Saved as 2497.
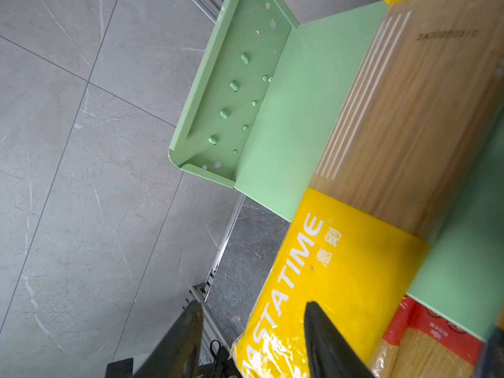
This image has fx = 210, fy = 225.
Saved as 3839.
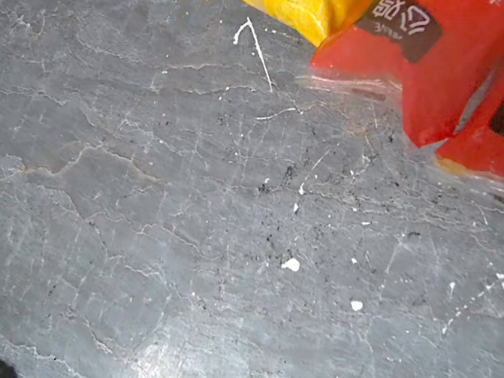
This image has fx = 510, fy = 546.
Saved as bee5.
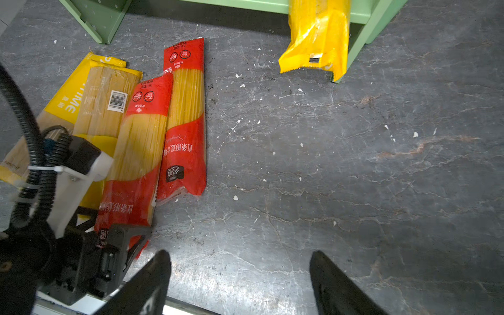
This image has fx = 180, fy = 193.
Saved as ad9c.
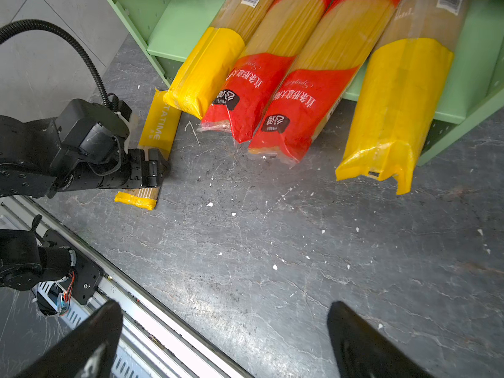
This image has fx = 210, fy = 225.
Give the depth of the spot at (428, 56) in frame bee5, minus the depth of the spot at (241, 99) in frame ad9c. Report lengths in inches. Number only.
3.2
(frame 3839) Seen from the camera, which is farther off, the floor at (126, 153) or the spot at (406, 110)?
floor at (126, 153)
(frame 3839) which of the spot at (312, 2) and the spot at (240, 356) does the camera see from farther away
spot at (240, 356)
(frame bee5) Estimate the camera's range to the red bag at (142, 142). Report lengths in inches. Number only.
11.3
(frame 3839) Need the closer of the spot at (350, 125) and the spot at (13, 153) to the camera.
spot at (350, 125)
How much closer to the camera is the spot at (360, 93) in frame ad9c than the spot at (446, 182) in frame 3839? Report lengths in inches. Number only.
3.0
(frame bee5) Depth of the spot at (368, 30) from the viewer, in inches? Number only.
9.1
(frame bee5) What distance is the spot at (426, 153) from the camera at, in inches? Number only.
11.6
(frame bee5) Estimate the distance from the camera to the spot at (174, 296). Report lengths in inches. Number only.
10.1
